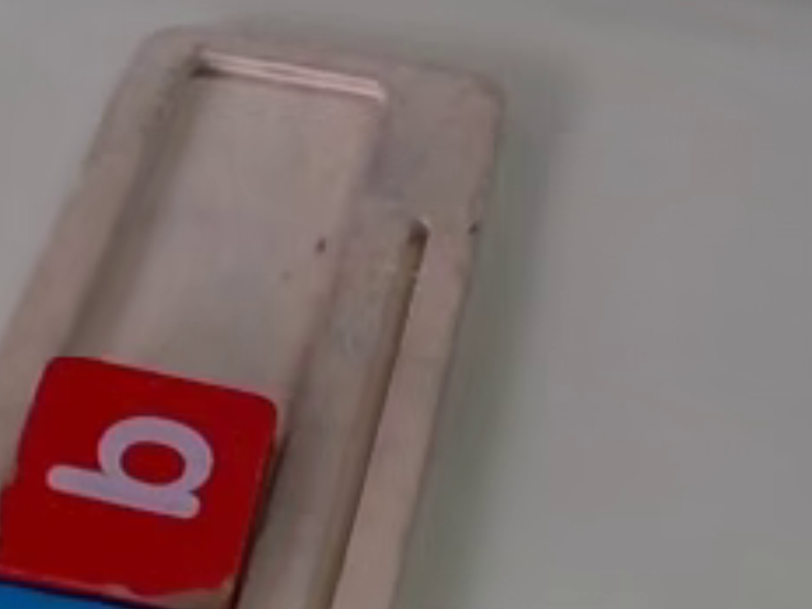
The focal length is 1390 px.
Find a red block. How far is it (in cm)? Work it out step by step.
Position in the image: (134, 491)
Edges: (19, 462), (258, 514)
Span in the image = √((258 - 19)² + (514 - 462)²) = 245 px
Actual span ≈ 3.0 cm
Distance from the camera = focal length × actual span / span in the image = 1390 × 3.0 / 245 = 17.0 cm
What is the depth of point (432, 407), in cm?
18.5
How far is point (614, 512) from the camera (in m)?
0.183
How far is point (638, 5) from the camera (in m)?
0.234
